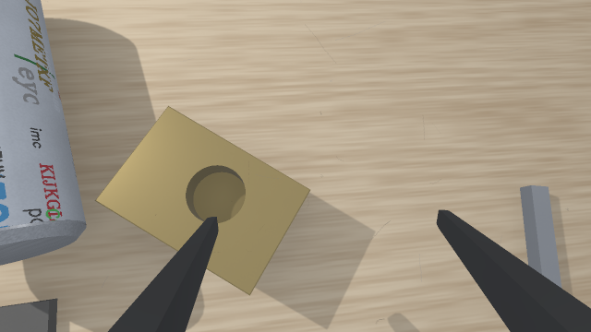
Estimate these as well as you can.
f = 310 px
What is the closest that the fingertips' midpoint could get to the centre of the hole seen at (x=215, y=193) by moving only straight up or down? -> 4 cm
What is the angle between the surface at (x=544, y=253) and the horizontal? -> 1°
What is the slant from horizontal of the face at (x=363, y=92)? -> 0°
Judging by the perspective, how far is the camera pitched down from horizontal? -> 75°
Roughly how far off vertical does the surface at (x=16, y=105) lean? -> 35°
